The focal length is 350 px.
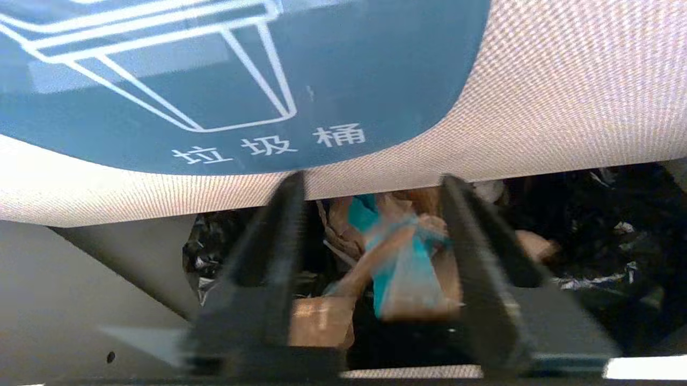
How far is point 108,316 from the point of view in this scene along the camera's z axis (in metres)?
0.360

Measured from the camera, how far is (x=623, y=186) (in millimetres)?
255

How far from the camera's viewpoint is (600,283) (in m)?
0.238
